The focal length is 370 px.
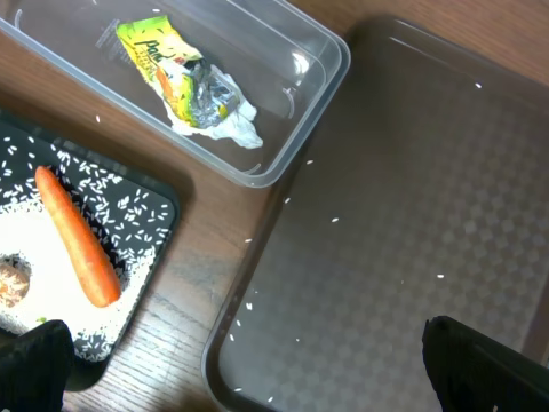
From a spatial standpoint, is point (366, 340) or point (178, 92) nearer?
point (178, 92)

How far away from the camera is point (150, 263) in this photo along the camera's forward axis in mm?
338

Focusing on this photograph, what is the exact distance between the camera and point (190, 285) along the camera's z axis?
1.127 feet

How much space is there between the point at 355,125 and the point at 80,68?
10.93 inches

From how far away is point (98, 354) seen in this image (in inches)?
12.80

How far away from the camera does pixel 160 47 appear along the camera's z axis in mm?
348

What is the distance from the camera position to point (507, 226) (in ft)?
1.261

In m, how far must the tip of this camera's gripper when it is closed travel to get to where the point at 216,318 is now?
0.262

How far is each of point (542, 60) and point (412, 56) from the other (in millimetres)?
143

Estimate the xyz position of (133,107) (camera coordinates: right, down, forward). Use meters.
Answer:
(-0.111, -0.078, 0.284)

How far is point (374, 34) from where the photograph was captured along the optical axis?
388mm

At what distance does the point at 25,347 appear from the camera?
7.3cm

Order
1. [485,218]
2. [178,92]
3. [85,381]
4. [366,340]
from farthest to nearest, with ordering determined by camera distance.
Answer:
[485,218] > [366,340] > [85,381] > [178,92]

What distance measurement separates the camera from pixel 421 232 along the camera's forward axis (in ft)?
1.224

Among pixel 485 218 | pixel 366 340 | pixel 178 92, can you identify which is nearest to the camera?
pixel 178 92

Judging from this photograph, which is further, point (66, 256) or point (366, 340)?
point (366, 340)

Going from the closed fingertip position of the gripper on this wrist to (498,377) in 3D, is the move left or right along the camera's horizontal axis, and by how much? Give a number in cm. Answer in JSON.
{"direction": "right", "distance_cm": 5.0}

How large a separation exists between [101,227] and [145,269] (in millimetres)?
57

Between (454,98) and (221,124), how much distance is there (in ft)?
0.798

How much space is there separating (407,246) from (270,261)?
5.31 inches

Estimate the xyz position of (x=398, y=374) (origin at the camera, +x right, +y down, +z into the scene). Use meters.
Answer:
(0.116, 0.158, 0.355)

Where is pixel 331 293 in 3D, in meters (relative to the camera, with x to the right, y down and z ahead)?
(0.053, 0.083, 0.356)

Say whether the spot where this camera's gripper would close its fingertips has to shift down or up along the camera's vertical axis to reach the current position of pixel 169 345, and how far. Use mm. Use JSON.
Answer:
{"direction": "down", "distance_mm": 94}

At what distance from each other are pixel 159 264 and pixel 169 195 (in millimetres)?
66

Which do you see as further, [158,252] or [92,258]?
[158,252]

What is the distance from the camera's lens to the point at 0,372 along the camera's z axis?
0.214 feet

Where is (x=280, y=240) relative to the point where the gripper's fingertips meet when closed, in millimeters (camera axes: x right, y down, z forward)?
(13, -1, 260)
